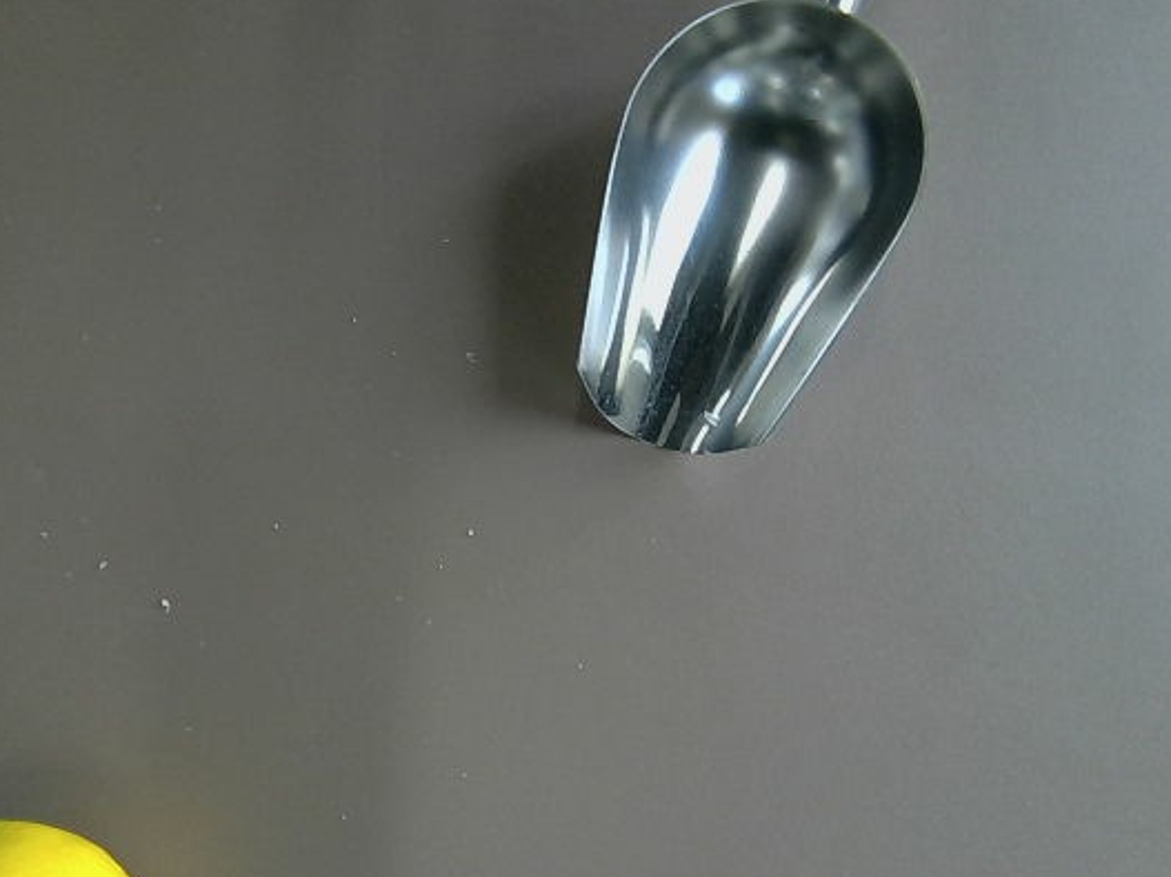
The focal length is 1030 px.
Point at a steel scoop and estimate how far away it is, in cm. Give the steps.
Pixel: (765, 176)
Endpoints: (613, 157), (899, 232)
Size in the image = sqrt((899 - 613)^2 + (232 - 157)^2) = 296 px
True size ≈ 9.6 cm
Distance from the camera = focal length * true size / size in the image = 1030 * 9.6 / 296 = 33.4 cm
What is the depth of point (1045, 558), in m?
0.369
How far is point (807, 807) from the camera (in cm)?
37.0
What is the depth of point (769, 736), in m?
0.371
